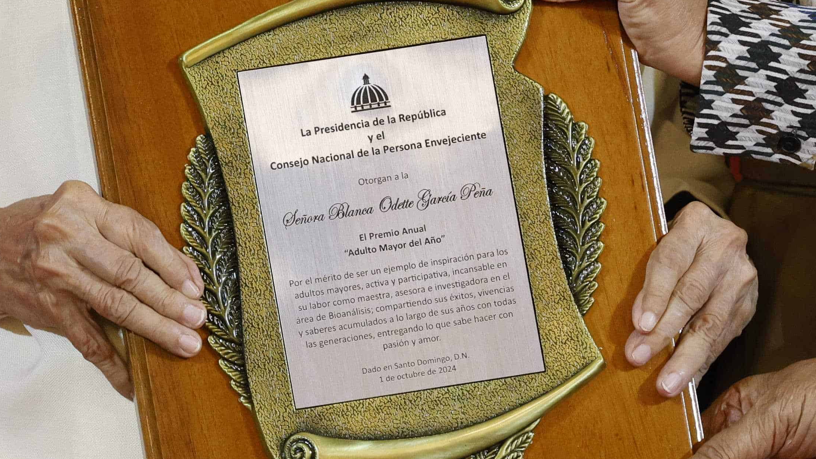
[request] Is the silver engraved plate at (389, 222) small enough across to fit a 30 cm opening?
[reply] yes
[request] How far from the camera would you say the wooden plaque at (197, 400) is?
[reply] approx. 88 cm
